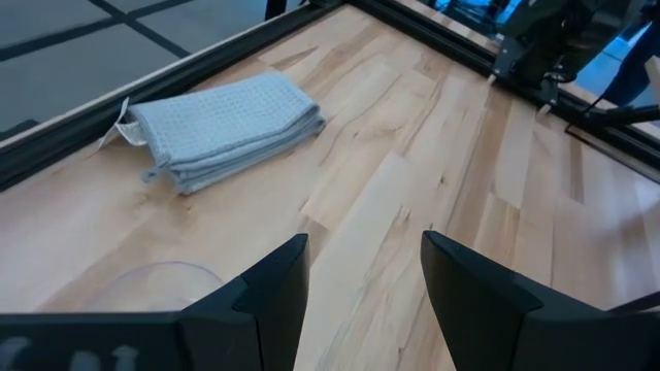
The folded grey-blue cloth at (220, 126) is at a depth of 0.332 m.
